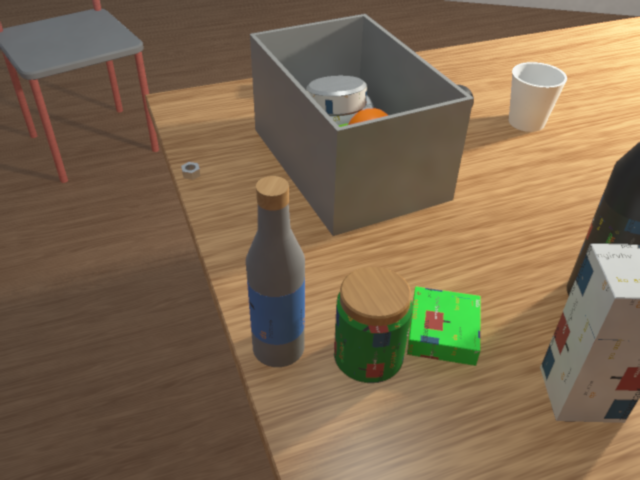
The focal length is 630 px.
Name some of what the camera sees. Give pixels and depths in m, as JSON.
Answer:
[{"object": "bottle", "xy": [276, 279], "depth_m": 0.617}]

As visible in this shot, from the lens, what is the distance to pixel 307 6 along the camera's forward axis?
378.0 cm

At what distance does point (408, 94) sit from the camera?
965mm

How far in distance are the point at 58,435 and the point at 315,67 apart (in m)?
1.187

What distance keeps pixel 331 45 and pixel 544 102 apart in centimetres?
36.3

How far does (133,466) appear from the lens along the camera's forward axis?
5.151 feet

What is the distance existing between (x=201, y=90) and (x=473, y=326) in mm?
711

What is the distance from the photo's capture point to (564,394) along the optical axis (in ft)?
2.108

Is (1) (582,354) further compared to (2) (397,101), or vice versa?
(2) (397,101)

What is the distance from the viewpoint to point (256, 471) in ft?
5.139

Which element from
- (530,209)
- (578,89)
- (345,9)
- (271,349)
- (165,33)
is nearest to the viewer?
(271,349)

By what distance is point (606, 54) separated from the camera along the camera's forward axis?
132.4 centimetres

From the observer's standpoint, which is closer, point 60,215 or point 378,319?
point 378,319

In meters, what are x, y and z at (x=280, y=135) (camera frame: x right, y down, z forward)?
(-0.060, -0.159, 0.963)

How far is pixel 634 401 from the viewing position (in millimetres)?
637

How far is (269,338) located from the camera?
26.62 inches

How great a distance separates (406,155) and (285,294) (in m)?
0.306

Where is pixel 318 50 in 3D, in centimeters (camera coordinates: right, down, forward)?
(-0.2, -30.8, 102.8)
